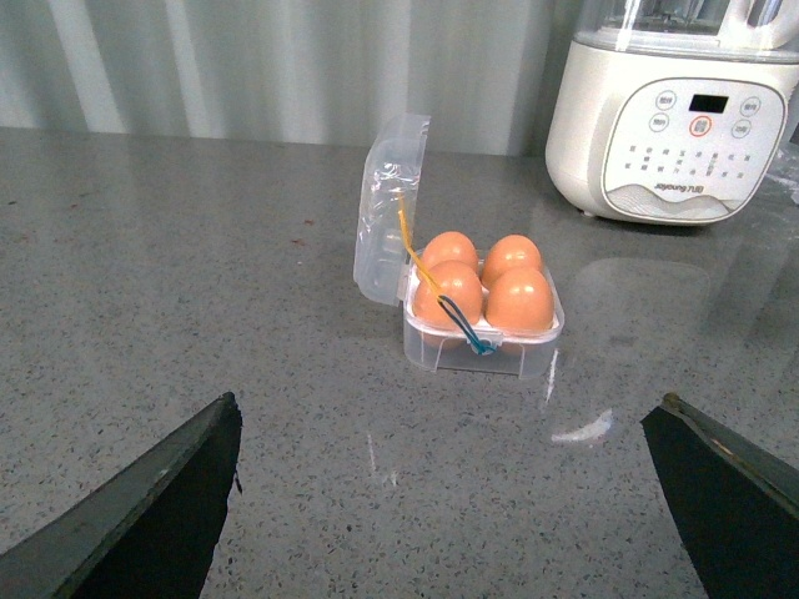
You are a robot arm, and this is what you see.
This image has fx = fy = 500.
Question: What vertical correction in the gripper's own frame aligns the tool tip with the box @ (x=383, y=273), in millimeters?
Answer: down by 58

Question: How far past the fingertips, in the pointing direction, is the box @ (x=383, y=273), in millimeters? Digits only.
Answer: 181

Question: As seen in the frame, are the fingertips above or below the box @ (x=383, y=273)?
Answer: below

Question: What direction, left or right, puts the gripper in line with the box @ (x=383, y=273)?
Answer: left

